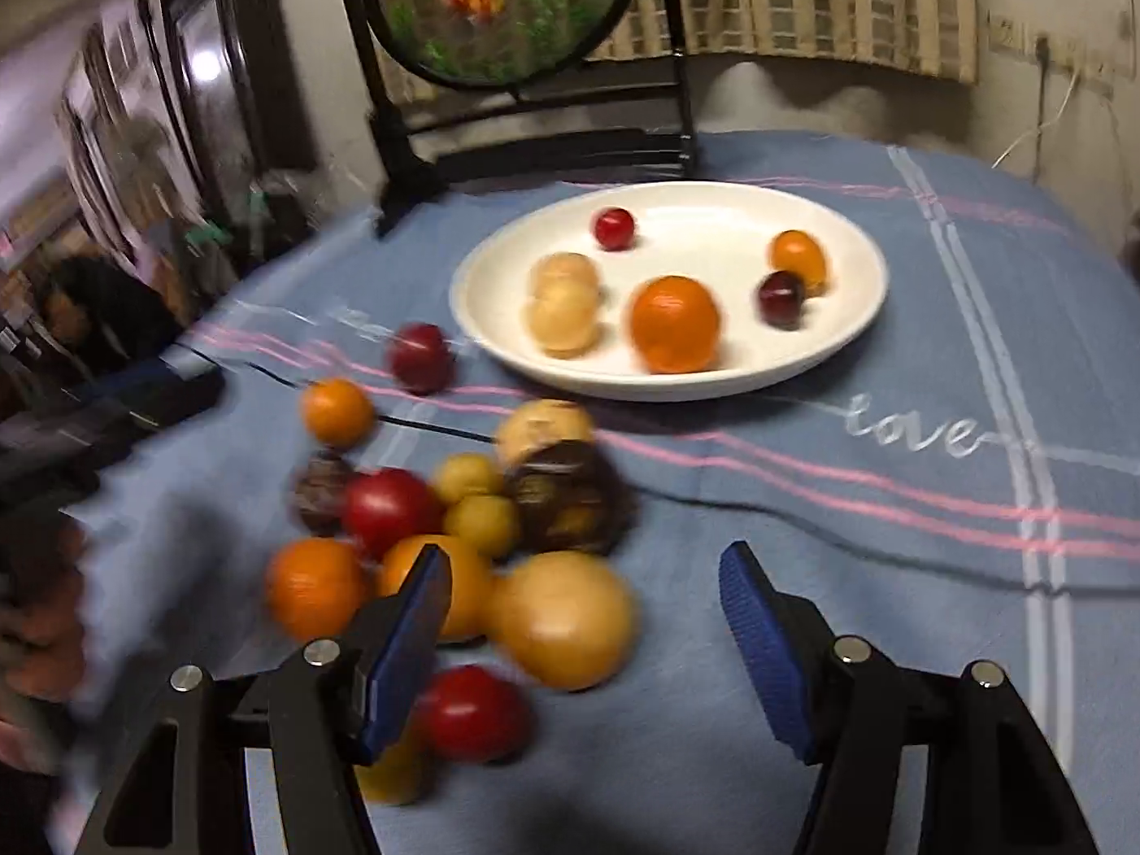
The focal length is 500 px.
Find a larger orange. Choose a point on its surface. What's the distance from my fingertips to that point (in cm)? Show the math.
Where the fingertips would meet: at (592, 561), depth ≈ 12.9 cm
Larger orange: at (673, 320), depth ≈ 20.9 cm
Forward = object depth - fingertip depth = 20.9 - 12.9 = 8.0 cm
Right of the fingertips ≈ 3.5 cm
Down from the fingertips ≈ -8.1 cm
Total distance = √(forward² + right² + down²) = √(8.0² + 3.5² + (-8.1)²) = 11.9 cm
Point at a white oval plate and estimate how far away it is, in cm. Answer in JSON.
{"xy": [709, 232], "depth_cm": 33.8}
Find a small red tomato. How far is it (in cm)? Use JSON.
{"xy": [474, 713], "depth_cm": 12.4}
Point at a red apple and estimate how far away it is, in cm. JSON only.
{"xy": [389, 508], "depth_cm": 17.4}
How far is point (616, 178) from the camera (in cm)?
48.7
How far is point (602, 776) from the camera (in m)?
0.122
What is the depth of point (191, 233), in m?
1.374
